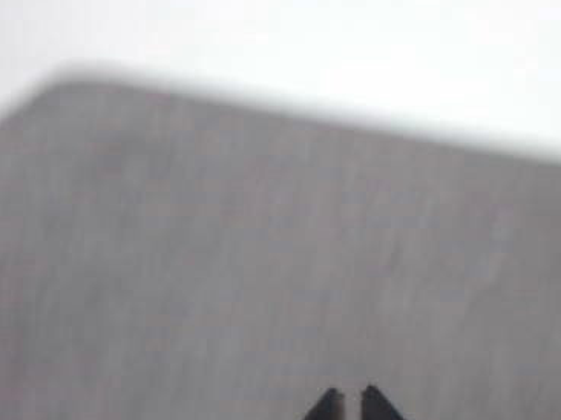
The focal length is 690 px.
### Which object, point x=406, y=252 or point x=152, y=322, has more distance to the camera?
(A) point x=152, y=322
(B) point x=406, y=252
B

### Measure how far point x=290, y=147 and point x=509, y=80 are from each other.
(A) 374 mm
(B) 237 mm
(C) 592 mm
B

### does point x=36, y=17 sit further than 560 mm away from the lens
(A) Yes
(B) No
A

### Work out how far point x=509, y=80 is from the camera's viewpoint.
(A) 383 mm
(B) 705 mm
B

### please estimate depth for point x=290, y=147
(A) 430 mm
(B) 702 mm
B

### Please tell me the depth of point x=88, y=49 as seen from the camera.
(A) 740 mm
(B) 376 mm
A

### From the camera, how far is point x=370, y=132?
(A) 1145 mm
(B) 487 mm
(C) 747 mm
C

